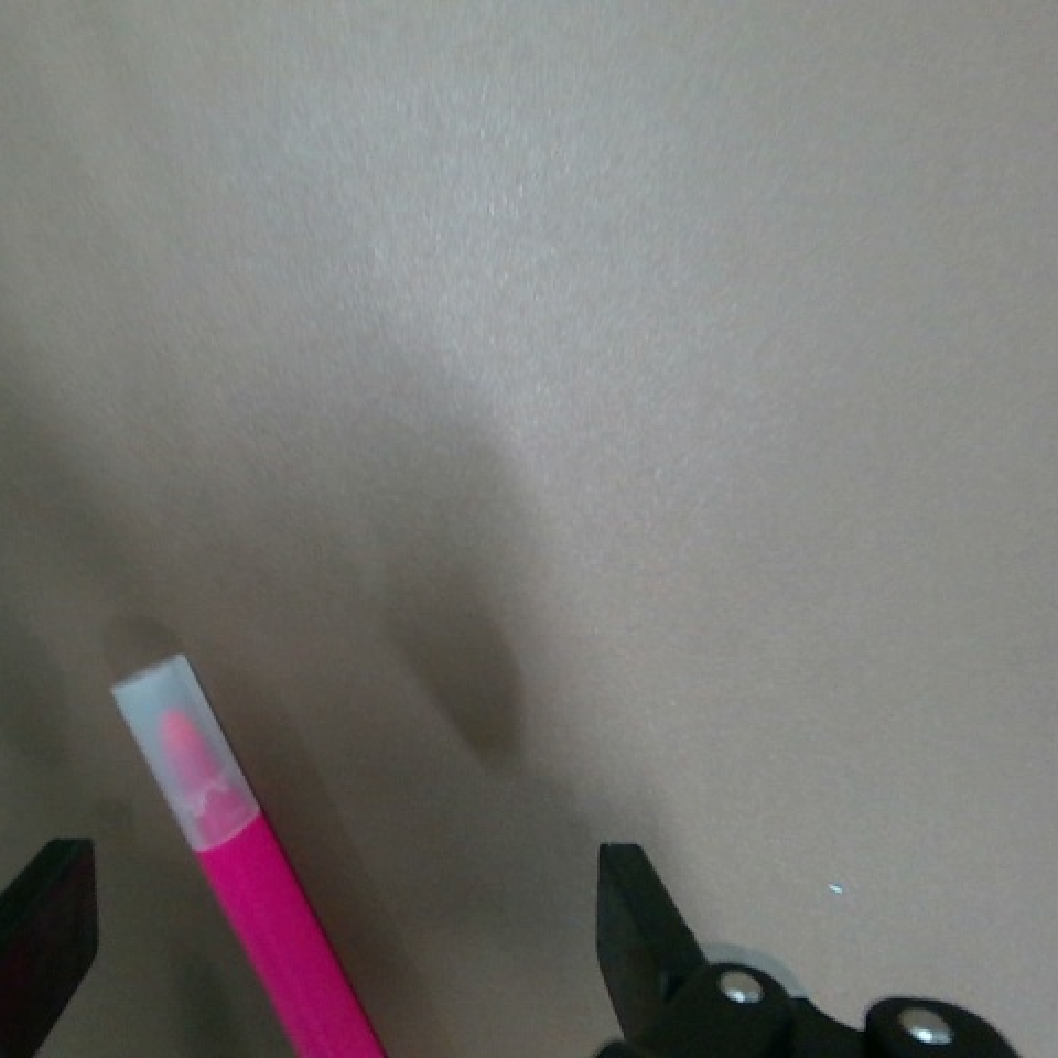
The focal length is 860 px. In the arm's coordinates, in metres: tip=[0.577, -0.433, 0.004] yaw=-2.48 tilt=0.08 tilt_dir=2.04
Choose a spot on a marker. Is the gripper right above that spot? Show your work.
Marker: at (263, 884)
Going straight down, the gripper lands at: (354, 834)
Offset right in the picture ≈ -0.018 m
Offset up in the picture ≈ -0.009 m
Picture right, in the arm's axes = (cos(yaw), sin(yaw)) = (cos(-2.48), sin(-2.48)) = (-0.789, -0.614)
Picture up, in the arm's axes = (-sin(yaw), cos(yaw)) = (0.614, -0.789)
Move = offset right × picture right + offset up × picture up = -0.018 × (-0.789, -0.614) + (-0.009) × (0.614, -0.789) = (0.009, 0.018) m
Target = tip + move = (0.577, -0.433) + (0.009, 0.018) = (0.586, -0.415) m
Distance to move = √(0.009² + 0.018²) = 0.02012 m
Lined up (within 0.02 m)? 0.02012 ≥ 0.02, so no
